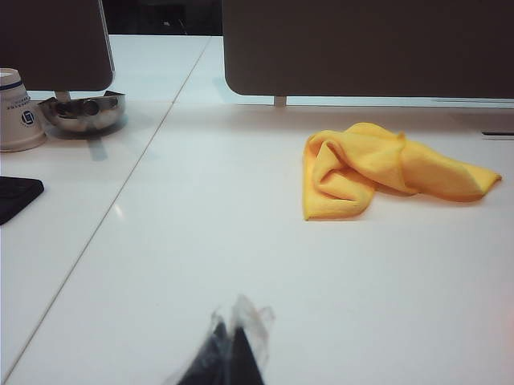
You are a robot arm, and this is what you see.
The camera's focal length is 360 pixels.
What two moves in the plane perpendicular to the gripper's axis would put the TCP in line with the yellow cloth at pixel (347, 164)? 10.7 centimetres to the right, 10.4 centimetres down
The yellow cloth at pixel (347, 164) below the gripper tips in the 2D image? no
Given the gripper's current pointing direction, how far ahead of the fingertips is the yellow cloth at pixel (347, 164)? roughly 34.1 centimetres
